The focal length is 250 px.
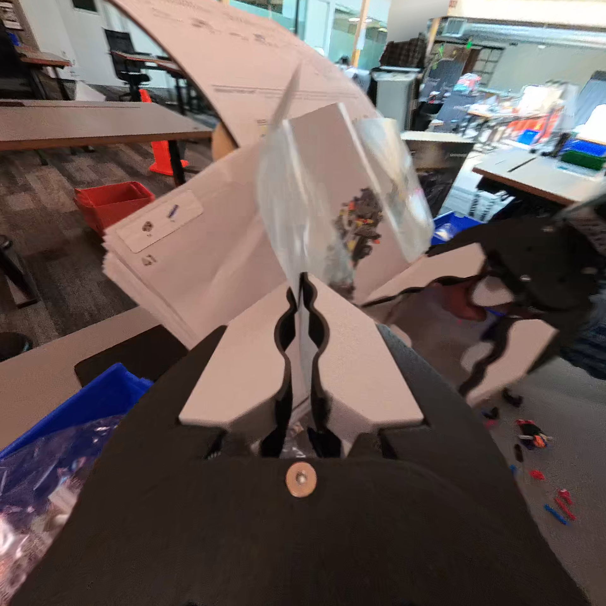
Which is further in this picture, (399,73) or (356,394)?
(399,73)

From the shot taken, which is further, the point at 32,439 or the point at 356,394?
the point at 32,439

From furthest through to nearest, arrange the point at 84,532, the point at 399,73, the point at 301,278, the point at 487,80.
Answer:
the point at 487,80, the point at 399,73, the point at 301,278, the point at 84,532

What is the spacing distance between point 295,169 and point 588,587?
1.625 ft

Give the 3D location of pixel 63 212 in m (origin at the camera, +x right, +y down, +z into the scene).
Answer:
(-1.877, -0.707, 1.994)

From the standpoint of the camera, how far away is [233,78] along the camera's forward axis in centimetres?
21.2

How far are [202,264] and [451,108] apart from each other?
195.74 inches

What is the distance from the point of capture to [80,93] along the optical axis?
103.43 inches

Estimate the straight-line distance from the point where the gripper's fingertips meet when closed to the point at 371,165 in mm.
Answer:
206

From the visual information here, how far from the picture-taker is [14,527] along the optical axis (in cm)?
17.2

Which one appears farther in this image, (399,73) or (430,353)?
(399,73)

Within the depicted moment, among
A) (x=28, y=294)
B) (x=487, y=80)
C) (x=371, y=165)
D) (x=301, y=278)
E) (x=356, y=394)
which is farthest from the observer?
(x=487, y=80)

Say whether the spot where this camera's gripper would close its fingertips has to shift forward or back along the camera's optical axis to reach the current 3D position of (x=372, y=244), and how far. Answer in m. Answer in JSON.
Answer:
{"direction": "forward", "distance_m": 0.085}

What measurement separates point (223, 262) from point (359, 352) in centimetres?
12.8

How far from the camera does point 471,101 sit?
3636 mm

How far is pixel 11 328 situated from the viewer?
1232 millimetres

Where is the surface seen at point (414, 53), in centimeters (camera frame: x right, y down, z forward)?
(88.4, -197.9, 201.4)

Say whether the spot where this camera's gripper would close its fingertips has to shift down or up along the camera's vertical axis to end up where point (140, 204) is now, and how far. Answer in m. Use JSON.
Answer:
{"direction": "up", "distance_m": 0.665}

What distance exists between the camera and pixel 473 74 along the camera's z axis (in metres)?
4.85

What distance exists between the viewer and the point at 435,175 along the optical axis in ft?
2.17

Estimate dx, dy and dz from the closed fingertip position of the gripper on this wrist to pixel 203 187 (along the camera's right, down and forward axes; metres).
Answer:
(-0.067, -0.062, 0.018)

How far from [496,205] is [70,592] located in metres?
3.12

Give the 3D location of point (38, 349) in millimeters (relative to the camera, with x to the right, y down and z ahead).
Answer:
(-387, 68, 372)

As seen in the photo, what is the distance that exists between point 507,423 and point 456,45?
286.95 inches

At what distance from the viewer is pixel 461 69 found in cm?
490.2

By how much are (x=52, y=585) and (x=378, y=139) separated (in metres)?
0.41

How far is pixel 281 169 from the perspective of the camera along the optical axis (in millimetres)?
111
